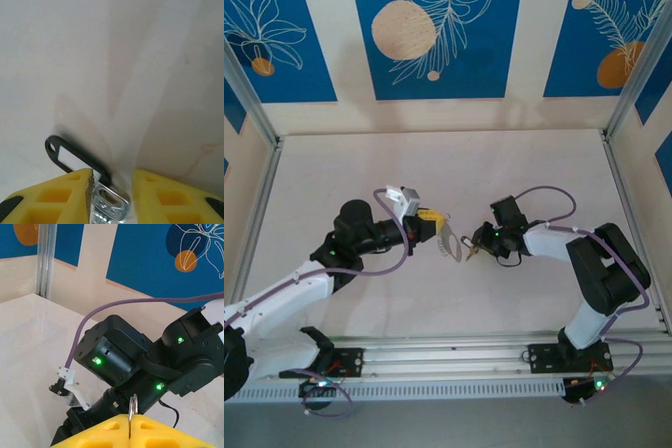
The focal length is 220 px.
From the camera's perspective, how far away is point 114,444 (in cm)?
6.8

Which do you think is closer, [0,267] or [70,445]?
[70,445]

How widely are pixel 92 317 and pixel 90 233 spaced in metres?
0.280

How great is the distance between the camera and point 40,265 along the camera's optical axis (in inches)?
32.01

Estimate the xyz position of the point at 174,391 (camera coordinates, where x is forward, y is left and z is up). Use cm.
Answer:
(24.4, -7.0, -6.3)

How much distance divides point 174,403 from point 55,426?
0.267 m

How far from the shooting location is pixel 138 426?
0.078 meters

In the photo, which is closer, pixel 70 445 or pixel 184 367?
pixel 70 445

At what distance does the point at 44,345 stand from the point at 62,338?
5.8 cm

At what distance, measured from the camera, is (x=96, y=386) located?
0.494 metres

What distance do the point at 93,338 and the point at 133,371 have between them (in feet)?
0.187

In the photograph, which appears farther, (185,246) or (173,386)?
(185,246)

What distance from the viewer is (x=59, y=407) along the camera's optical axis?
1.389 ft

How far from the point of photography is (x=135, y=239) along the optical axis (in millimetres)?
667

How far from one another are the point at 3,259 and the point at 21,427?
51.2cm

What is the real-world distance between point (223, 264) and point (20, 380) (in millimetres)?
581

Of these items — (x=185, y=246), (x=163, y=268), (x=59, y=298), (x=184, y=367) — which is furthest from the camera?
(x=59, y=298)

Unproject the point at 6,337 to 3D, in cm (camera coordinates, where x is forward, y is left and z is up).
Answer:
(57.0, 26.2, -0.5)

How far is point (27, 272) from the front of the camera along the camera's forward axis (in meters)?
0.781

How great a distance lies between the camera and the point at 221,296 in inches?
9.96

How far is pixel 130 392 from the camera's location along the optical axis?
0.867 ft

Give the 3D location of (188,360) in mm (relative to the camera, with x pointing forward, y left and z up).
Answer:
(237, -83, -27)

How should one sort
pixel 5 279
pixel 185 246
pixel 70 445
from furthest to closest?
1. pixel 5 279
2. pixel 185 246
3. pixel 70 445
